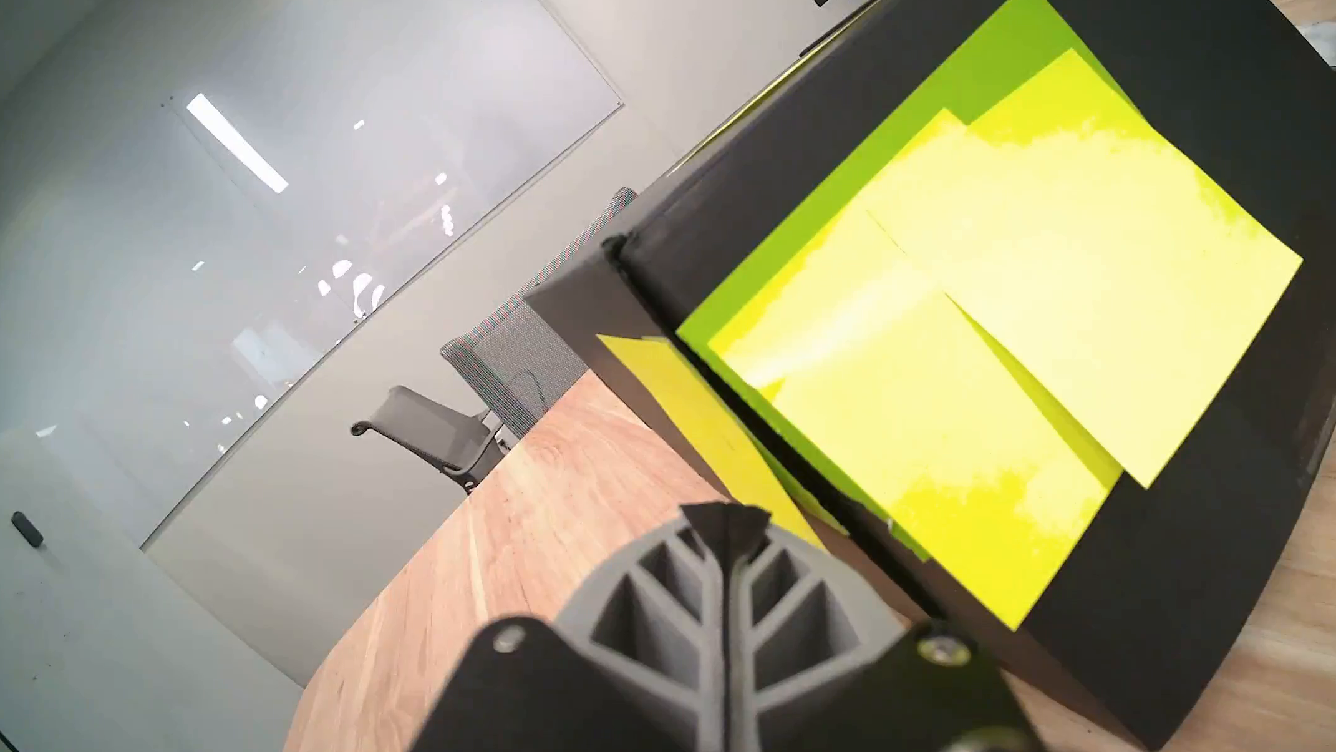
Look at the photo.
The estimated width of the yellow-green sticky note at pixel (x=1111, y=266) is 2.9 inches.
